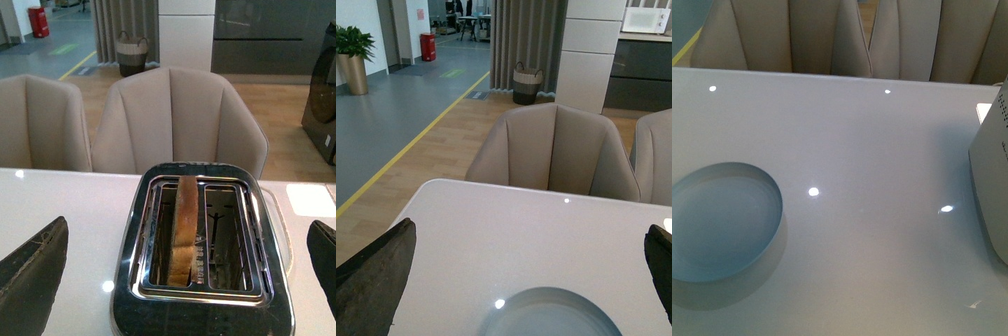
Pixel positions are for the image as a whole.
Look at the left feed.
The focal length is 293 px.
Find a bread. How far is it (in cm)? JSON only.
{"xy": [185, 228], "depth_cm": 26.4}
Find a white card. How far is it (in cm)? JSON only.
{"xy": [310, 200], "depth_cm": 63.0}
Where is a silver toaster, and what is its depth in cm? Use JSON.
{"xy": [202, 248], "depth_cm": 28.1}
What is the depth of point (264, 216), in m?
0.320
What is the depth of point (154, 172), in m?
0.390
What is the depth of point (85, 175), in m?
0.728
